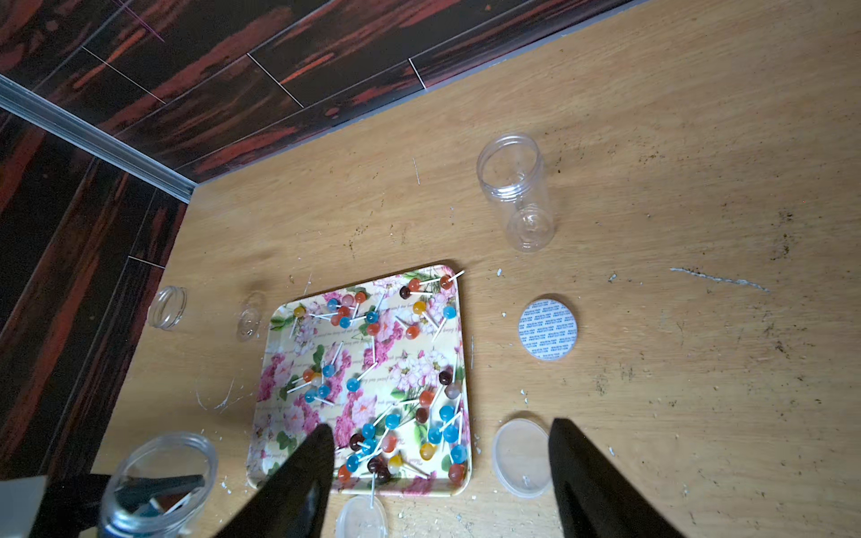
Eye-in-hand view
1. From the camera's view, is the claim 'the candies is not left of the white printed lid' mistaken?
yes
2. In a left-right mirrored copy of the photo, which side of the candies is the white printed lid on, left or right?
left
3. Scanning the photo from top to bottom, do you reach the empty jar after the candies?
no
